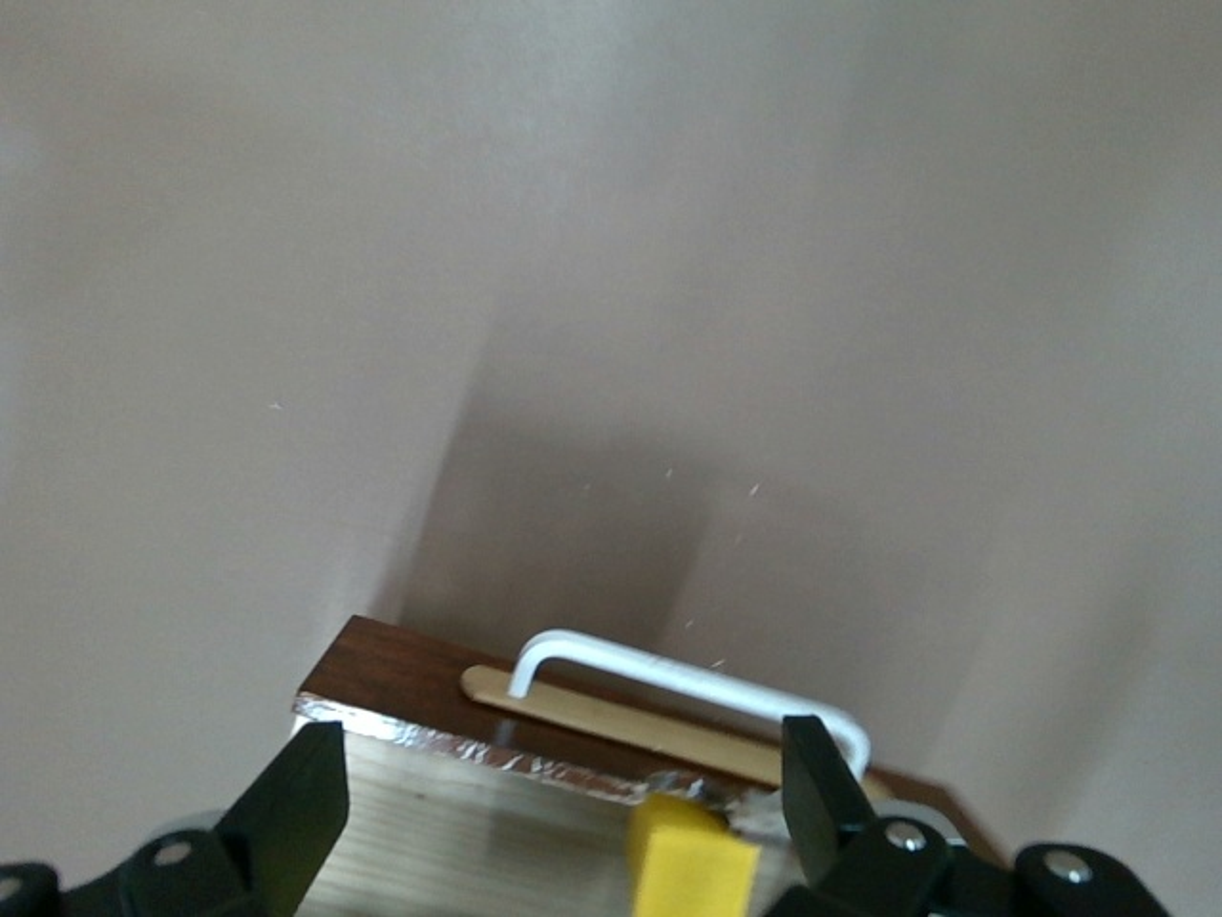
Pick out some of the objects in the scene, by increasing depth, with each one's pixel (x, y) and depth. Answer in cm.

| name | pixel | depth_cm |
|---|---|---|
| yellow block | [684, 860] | 29.8 |
| white plastic handle | [728, 692] | 32.9 |
| wooden craft stick | [755, 761] | 33.7 |

